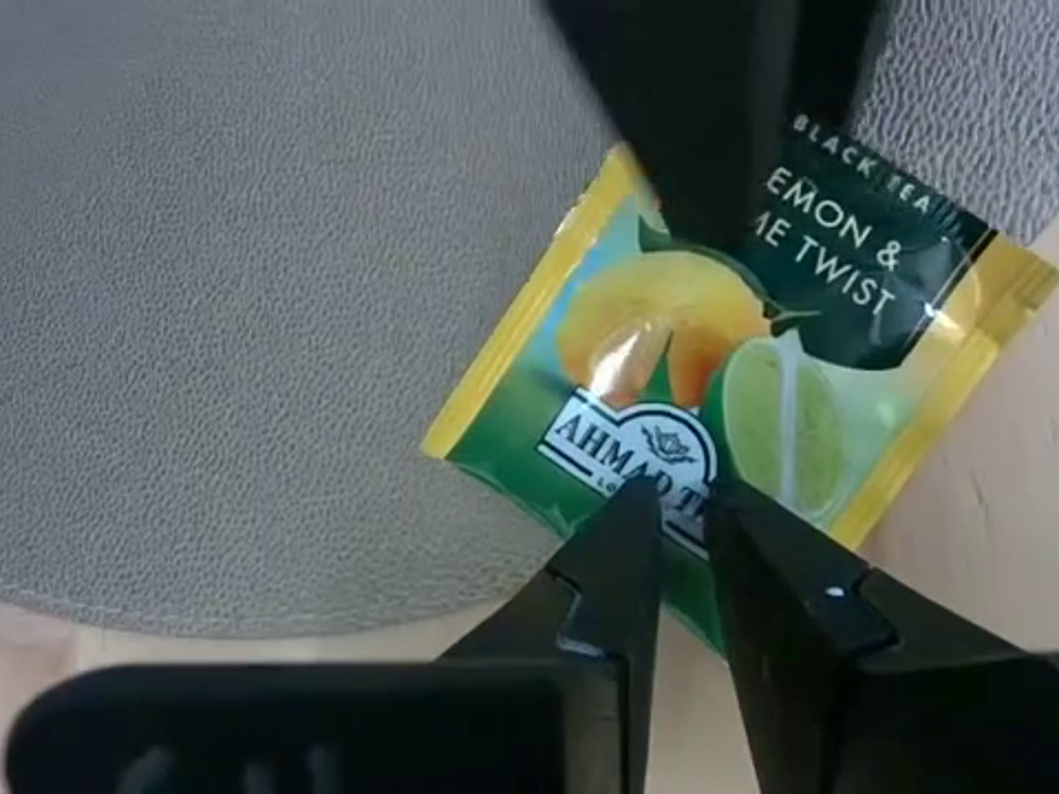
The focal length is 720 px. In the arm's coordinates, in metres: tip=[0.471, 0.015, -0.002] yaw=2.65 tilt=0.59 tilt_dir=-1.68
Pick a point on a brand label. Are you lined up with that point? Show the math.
Brand label: at (636, 451)
Going straight down, the gripper lands at: (701, 516)
Error right in the image ~ -0.007 m
Error up in the image ~ 0.010 m
Image right, in the arm's axes = (cos(yaw), sin(yaw)) = (cos(2.65), sin(2.65)) = (-0.882, 0.472)
Image up, in the arm's axes = (-sin(yaw), cos(yaw)) = (-0.472, -0.882)
Move = error right * image right + error up * image up = -0.007 * (-0.882, 0.472) + 0.010 * (-0.472, -0.882) = (0.001, -0.012) m
Target = tip + move = (0.471, 0.015) + (0.001, -0.012) = (0.472, 0.003) m
Distance to move = sqrt(0.001**2 + (-0.012)**2) = 0.012 m
Lined up (within 0.02 m)? 0.012 < 0.02, so yes
